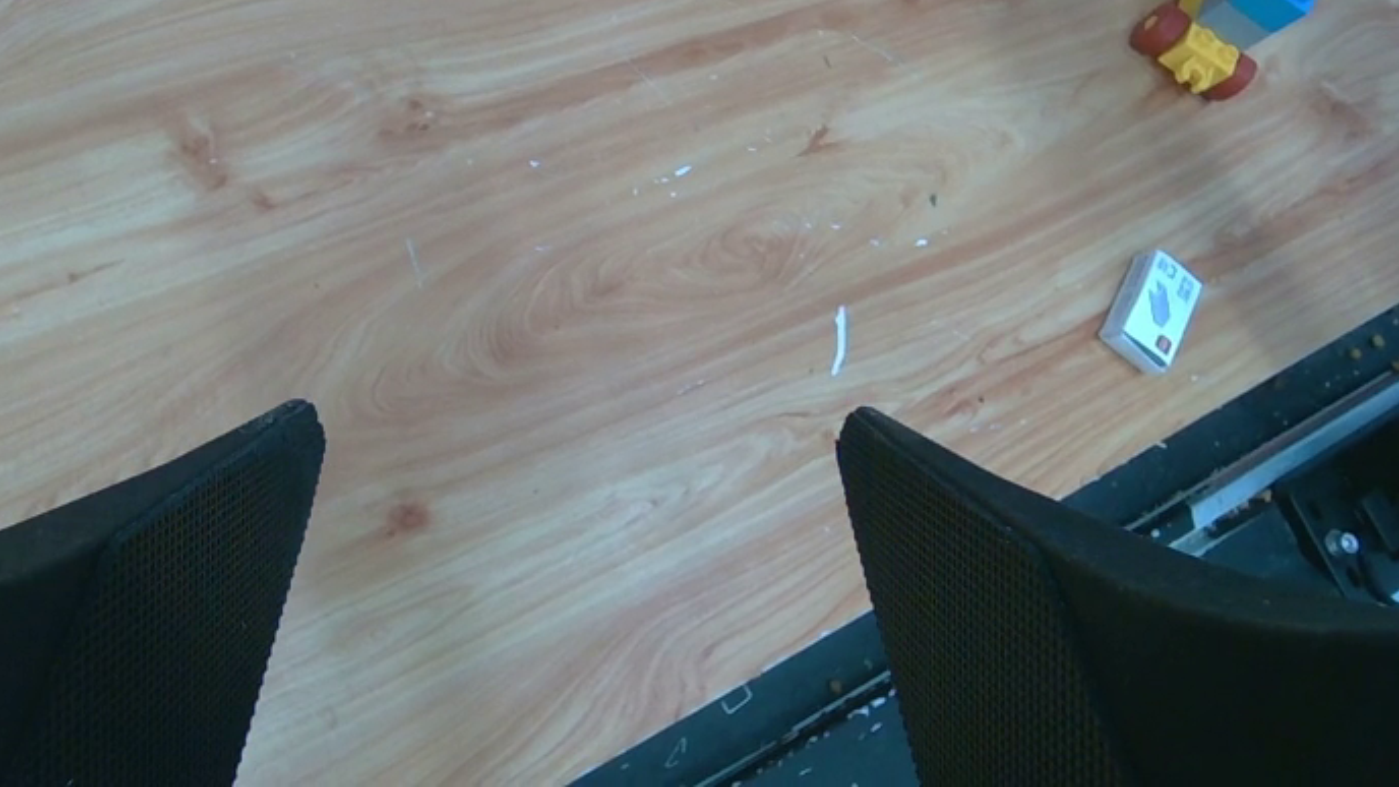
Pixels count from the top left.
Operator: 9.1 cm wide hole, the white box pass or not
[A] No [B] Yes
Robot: B
